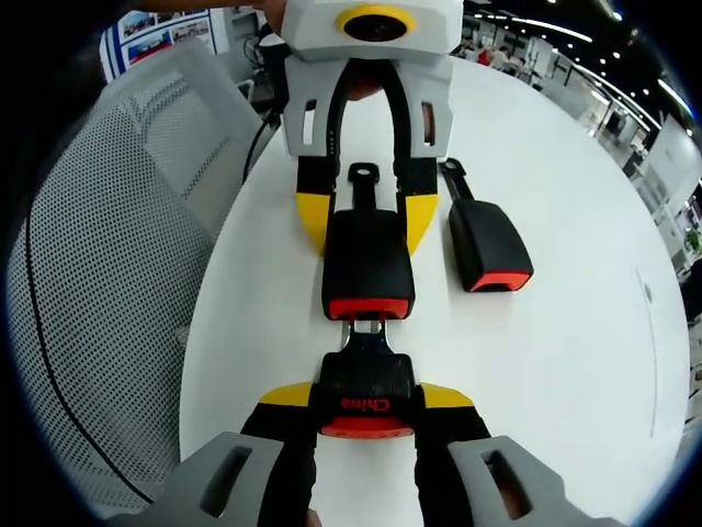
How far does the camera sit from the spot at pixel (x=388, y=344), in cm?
That's 13.0 cm.
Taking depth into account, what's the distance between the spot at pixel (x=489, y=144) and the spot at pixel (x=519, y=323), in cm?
26.8 cm or so.
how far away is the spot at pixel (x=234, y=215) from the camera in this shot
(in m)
0.191 m from the camera.
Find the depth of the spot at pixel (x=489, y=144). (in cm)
About 26.7 cm.
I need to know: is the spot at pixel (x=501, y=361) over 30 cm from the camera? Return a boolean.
False
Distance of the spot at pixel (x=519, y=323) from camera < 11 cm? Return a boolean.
False
